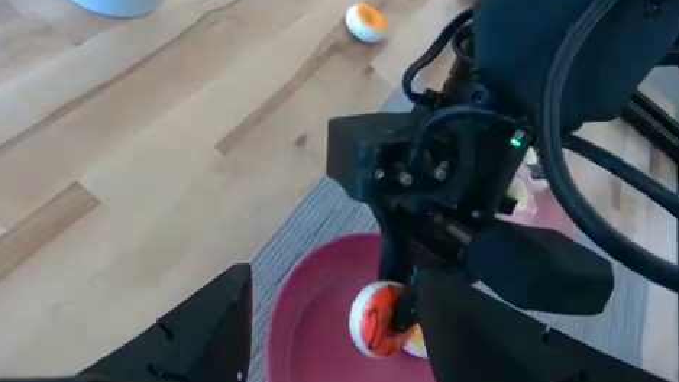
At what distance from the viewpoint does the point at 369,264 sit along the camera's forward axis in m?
0.371

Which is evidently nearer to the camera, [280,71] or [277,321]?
[277,321]

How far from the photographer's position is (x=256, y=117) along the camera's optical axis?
15.87 inches

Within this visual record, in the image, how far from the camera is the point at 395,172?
235 mm

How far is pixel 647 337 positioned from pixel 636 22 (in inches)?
17.28

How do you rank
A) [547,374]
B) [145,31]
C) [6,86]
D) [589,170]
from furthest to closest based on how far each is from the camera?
[589,170], [145,31], [6,86], [547,374]

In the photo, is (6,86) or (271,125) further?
(271,125)

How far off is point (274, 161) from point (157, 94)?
0.108m

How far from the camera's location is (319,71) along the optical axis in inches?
18.58

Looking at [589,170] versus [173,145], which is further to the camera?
[589,170]

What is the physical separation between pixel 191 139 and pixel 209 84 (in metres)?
0.063

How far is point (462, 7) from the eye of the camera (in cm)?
68.9

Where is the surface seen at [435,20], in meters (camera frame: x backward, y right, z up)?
(-0.632, 0.123, 0.222)

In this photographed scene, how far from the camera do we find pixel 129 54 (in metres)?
0.373

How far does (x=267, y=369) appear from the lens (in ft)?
0.917

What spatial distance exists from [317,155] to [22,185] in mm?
227

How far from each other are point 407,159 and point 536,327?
16.1cm

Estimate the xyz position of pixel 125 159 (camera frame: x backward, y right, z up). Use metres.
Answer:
(-0.325, -0.154, 0.022)

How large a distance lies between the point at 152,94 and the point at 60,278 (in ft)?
0.538

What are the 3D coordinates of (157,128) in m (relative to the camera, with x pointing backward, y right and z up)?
(-0.351, -0.140, 0.048)

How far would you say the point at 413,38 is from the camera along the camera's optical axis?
58.5 cm

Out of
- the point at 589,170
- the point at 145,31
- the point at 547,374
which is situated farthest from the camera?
the point at 589,170

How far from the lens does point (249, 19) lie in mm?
464
